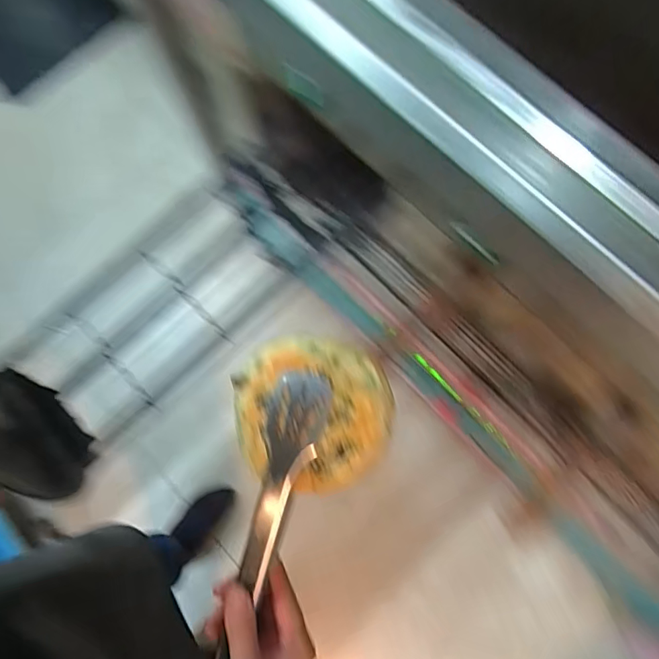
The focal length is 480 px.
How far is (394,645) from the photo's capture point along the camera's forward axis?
1062 millimetres

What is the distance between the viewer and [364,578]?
1103 mm

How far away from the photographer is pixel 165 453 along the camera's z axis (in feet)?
3.813

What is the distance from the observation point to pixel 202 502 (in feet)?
3.631

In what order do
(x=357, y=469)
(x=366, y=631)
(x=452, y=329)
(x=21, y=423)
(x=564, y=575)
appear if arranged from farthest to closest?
(x=366, y=631), (x=564, y=575), (x=452, y=329), (x=21, y=423), (x=357, y=469)

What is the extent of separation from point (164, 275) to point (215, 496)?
723mm

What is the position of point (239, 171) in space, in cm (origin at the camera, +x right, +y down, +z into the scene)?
(-10.6, -18.7, 56.7)

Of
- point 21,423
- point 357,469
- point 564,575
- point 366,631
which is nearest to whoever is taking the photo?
point 357,469

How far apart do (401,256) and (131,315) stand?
0.323 m

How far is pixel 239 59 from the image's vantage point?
1.573ft

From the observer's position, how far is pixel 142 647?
632 millimetres

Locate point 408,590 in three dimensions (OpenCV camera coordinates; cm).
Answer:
(17.8, 58.9, 108.0)

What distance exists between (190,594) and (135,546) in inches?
11.88

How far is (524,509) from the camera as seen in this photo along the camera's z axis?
101.8 cm

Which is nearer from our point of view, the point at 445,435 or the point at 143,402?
the point at 143,402

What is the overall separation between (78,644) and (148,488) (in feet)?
1.954

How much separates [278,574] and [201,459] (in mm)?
831

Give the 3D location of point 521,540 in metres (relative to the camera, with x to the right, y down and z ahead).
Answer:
(0.409, 0.449, 1.020)

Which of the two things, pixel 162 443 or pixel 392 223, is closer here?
pixel 392 223

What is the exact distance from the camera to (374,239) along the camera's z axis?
1.968 feet

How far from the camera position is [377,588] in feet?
3.588

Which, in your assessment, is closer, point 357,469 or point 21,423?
point 357,469

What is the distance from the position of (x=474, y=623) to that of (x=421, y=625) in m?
0.113
